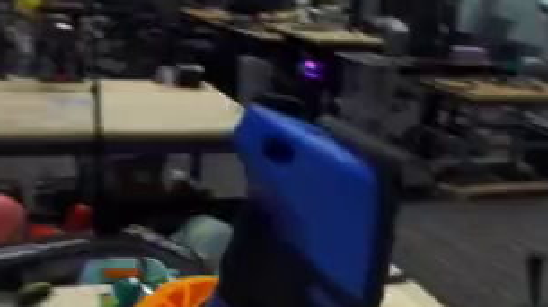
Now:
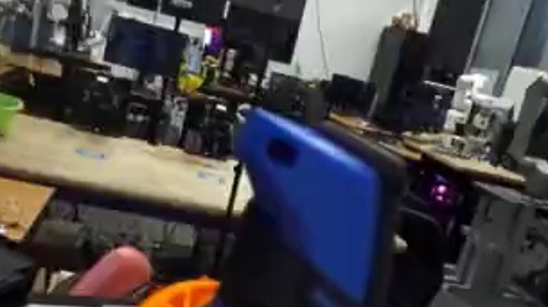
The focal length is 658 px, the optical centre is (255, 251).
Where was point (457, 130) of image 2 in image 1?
[311, 2]
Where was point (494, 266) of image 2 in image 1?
[372, 132]
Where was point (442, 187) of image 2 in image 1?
[309, 63]
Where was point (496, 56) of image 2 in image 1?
out of view
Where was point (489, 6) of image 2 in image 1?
out of view
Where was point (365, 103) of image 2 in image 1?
out of view
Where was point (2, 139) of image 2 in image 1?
out of view
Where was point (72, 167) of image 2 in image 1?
out of view
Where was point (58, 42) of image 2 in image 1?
out of view
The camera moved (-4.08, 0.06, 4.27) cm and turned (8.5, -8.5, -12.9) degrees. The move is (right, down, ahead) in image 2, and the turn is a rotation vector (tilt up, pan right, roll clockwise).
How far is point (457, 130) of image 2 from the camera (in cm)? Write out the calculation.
In image 1: (311, 2)
Lens distortion: small
Without the rotation = (311, 2) rotated by (-8.5, 8.5, 12.9) degrees = (449, 131)
Shift in x = 449 - 457 = -8 px, too small to triangulate
Depth by eye ≈ 485.1 cm
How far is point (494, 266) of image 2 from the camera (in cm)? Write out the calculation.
In image 1: (372, 132)
Lens distortion: small
Without the rotation = (372, 132) rotated by (-8.5, 8.5, 12.9) degrees = (487, 268)
Shift in x = 487 - 494 = -7 px, too small to triangulate
Depth by eye ≈ 404.8 cm
